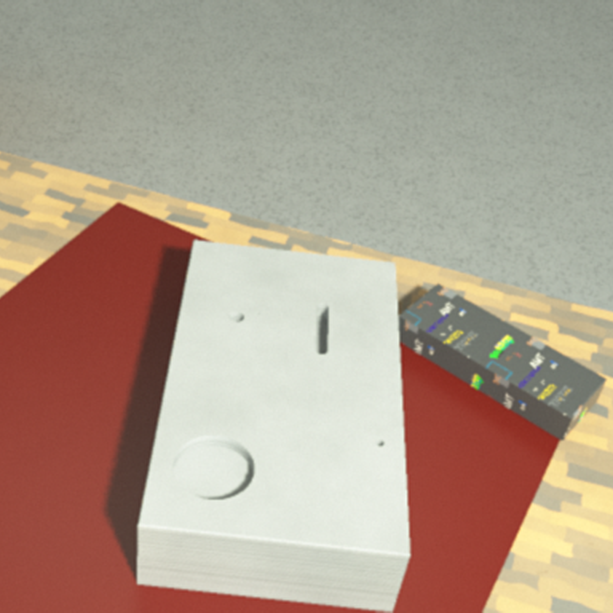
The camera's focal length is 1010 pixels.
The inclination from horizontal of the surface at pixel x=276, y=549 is 90°.
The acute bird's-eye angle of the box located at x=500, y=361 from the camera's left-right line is 39°.
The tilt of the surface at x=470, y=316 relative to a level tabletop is 0°.
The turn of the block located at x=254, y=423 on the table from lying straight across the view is 88°.
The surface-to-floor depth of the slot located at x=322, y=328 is 0.9 cm.
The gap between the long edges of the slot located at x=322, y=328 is 0.7 cm.
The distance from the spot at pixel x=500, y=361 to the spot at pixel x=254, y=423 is 16.0 cm.
